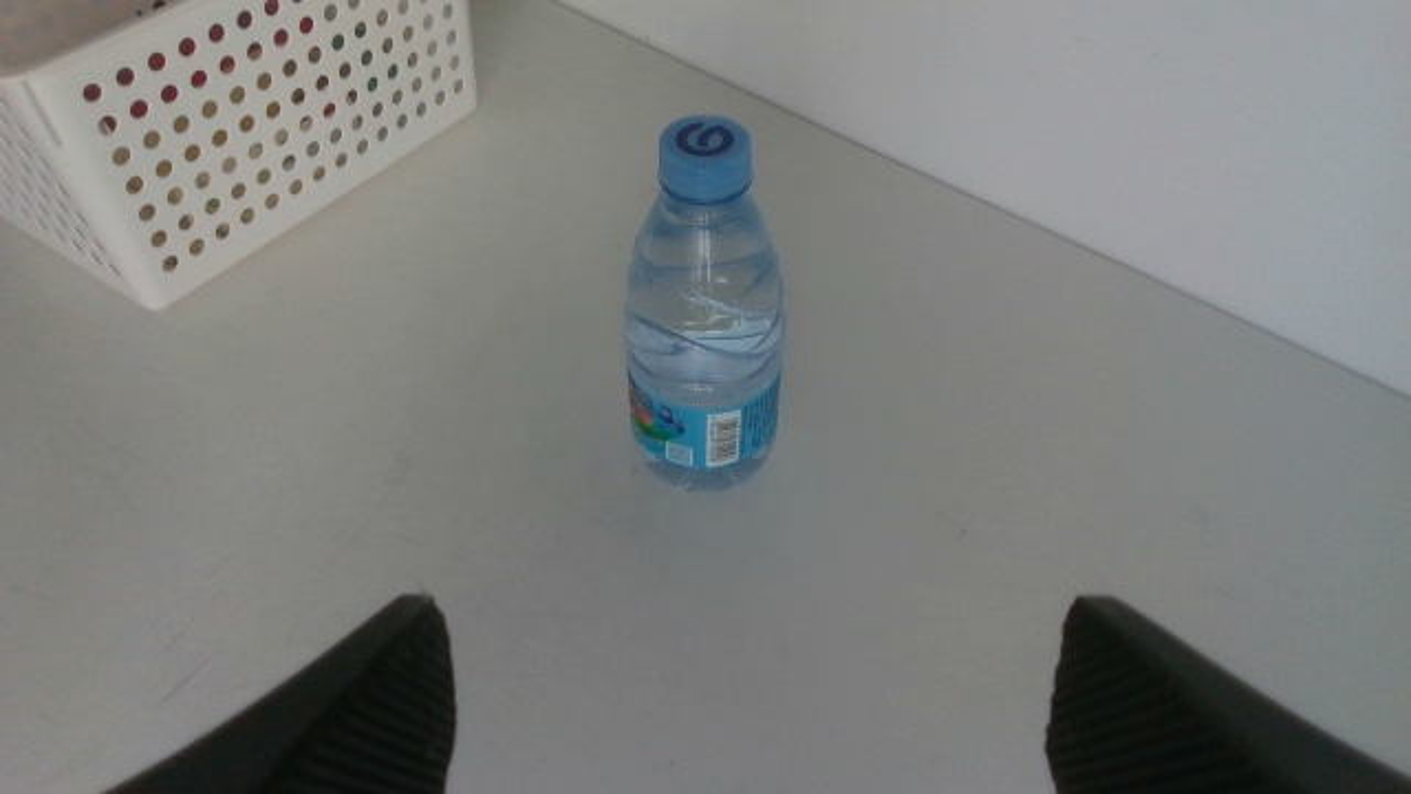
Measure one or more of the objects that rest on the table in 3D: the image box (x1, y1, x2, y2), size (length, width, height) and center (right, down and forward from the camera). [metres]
clear plastic water bottle: [626, 117, 785, 490]; [0.053, 0.042, 0.162]; [-0.001, -0.021, 0.386] m

